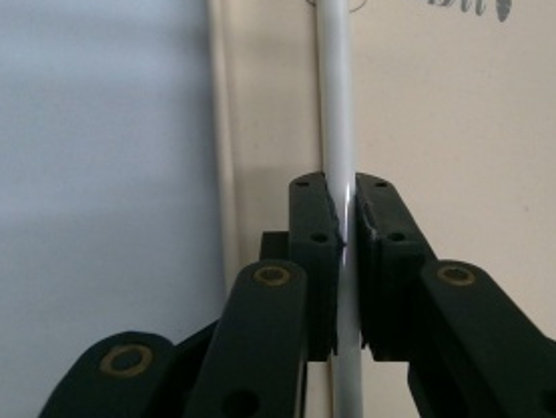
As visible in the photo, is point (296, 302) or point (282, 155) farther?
point (282, 155)

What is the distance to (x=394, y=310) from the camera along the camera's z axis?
3.15 inches

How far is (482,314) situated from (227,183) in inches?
2.82

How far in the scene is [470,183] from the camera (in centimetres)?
14.7

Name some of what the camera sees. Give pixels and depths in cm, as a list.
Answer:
- thin white chopstick-like rod (334,91): 10.7 cm

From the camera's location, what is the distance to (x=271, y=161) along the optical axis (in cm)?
12.2

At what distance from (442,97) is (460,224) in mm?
45

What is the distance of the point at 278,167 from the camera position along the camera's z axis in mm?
122

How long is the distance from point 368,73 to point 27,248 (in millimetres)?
106

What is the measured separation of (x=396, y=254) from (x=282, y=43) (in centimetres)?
8.1

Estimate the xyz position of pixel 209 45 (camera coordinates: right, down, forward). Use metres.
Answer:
(-0.019, -0.046, 0.123)

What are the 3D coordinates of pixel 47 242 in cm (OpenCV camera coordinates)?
(-5.2, 0.8, 10.3)

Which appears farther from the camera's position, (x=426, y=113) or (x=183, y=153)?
(x=426, y=113)

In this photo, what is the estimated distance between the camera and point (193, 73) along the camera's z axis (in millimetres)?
122

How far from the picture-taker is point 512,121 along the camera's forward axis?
161mm

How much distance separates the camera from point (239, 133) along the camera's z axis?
0.121 m

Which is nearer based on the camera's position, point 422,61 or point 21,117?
point 21,117

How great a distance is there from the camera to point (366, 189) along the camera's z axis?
0.099m
